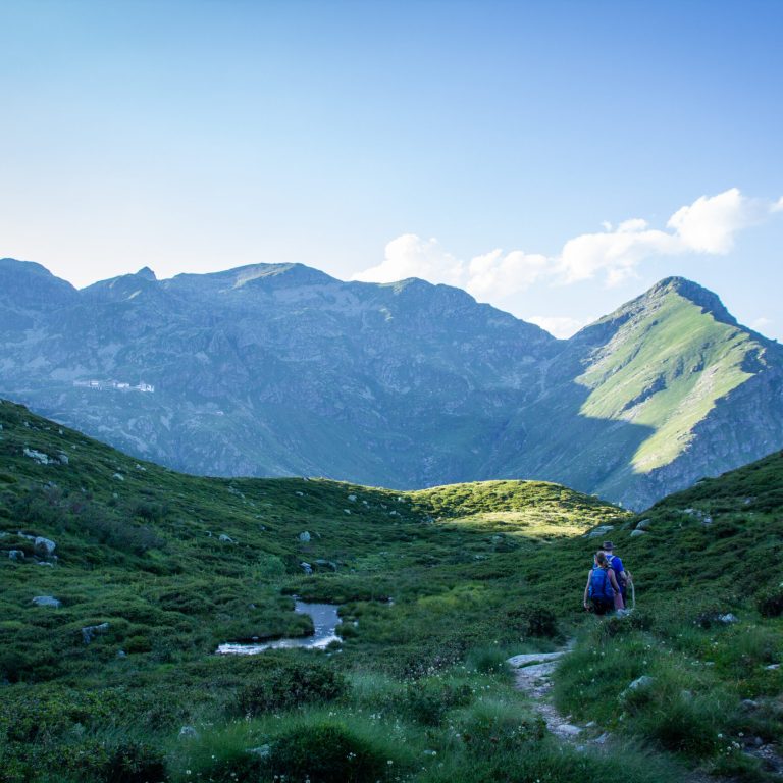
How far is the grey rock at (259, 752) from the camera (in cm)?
872.7
